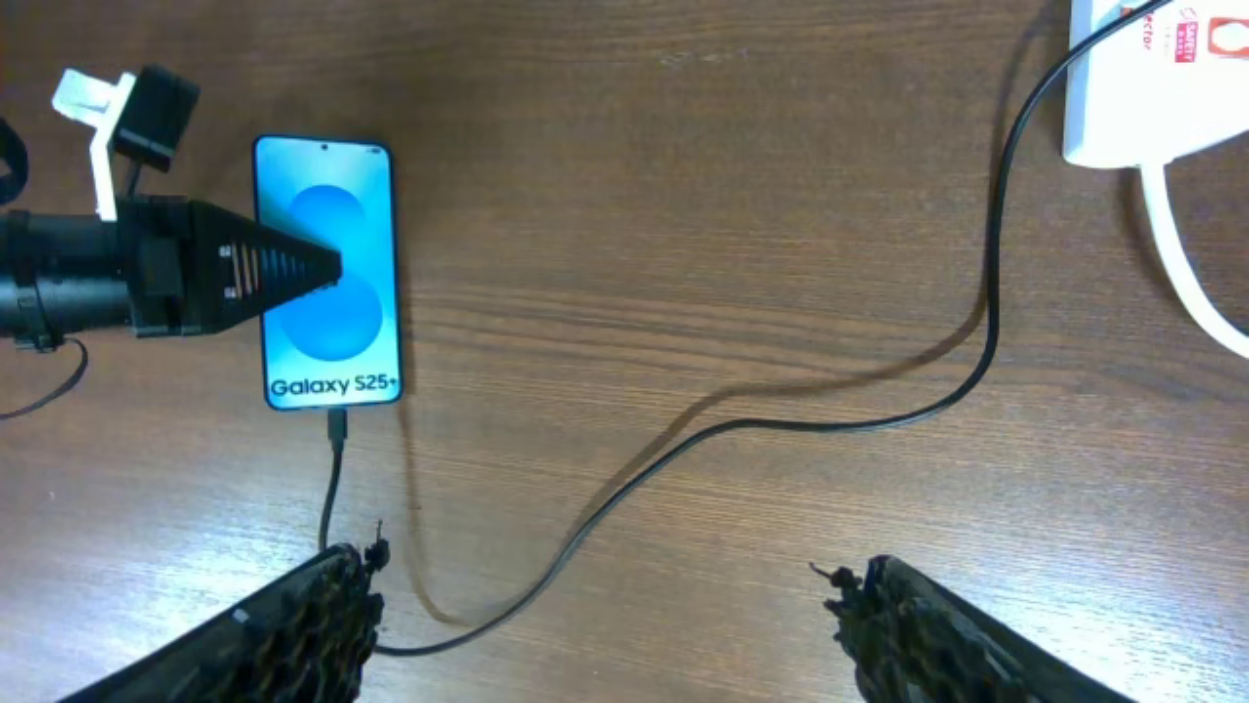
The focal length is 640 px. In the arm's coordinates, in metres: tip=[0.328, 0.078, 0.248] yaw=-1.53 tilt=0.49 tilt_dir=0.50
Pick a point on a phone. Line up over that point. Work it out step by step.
Phone: at (322, 178)
Where the gripper would land: (733, 418)
Error right in the picture ≈ -0.244 m
Error up in the picture ≈ 0.142 m
Picture right, in the arm's axes = (cos(yaw), sin(yaw)) = (cos(-1.53), sin(-1.53)) = (0.041, -0.999)
Picture up, in the arm's axes = (-sin(yaw), cos(yaw)) = (0.999, 0.041)
Move = error right * picture right + error up * picture up = -0.244 * (0.041, -0.999) + 0.142 * (0.999, 0.041) = (0.132, 0.250) m
New position = tip + move = (0.328, 0.078) + (0.132, 0.250) = (0.460, 0.328) m
Length of the move = sqrt(0.132^2 + 0.250^2) = 0.283 m
Lined up already (within 0.02 m)? 0.283 >= 0.02, so no
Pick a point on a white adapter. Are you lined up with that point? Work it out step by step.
White adapter: at (1160, 79)
Where the gripper would land: (733, 418)
Error right in the picture ≈ 0.186 m
Error up in the picture ≈ 0.156 m
Picture right, in the arm's axes = (cos(yaw), sin(yaw)) = (cos(-1.53), sin(-1.53)) = (0.041, -0.999)
Picture up, in the arm's axes = (-sin(yaw), cos(yaw)) = (0.999, 0.041)
Move = error right * picture right + error up * picture up = 0.186 * (0.041, -0.999) + 0.156 * (0.999, 0.041) = (0.163, -0.179) m
New position = tip + move = (0.328, 0.078) + (0.163, -0.179) = (0.491, -0.101) m
Length of the move = sqrt(0.163^2 + (-0.179)^2) = 0.242 m
Lined up (within 0.02 m)? 0.242 >= 0.02, so no
